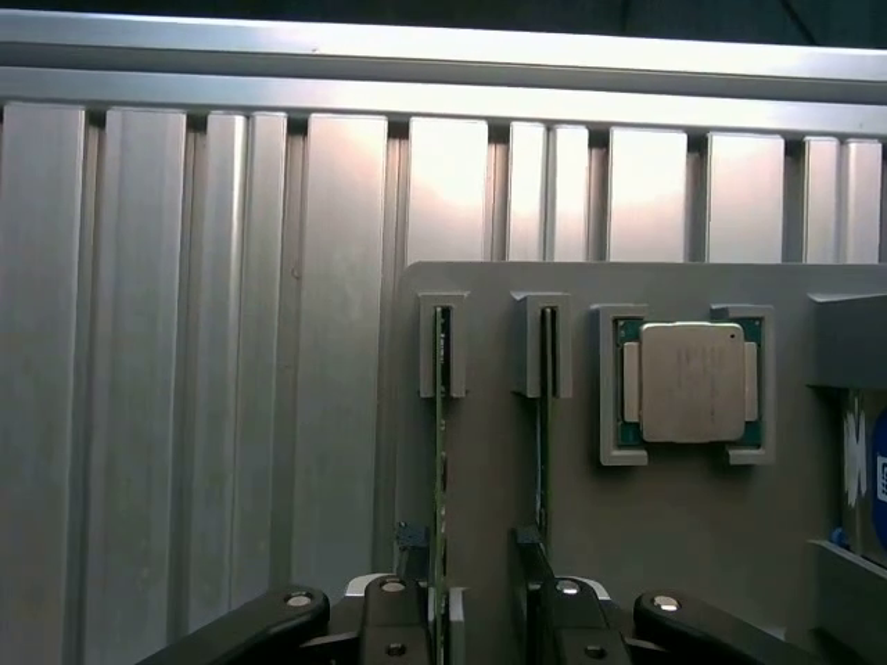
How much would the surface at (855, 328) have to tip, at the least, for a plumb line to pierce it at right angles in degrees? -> 88
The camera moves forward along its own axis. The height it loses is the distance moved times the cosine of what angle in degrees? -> 2
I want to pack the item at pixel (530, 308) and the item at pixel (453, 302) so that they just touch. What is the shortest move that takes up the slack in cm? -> 1.8
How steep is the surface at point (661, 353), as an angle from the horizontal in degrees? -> 2
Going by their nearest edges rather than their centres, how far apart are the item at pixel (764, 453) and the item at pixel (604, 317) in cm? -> 2.7
